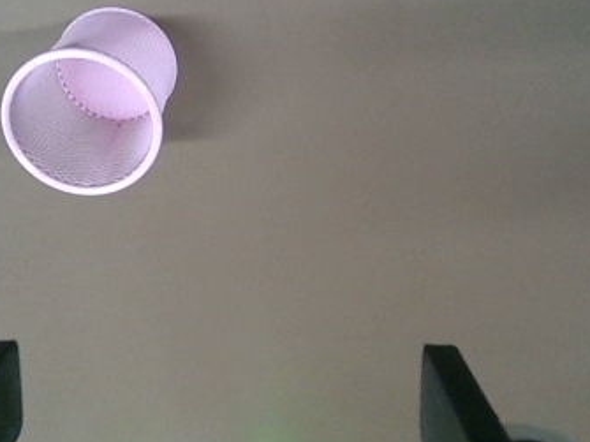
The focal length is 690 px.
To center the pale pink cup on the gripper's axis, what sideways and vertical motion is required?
6.7 cm left and 8.5 cm up.

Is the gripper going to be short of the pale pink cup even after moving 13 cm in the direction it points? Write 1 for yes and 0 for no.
1

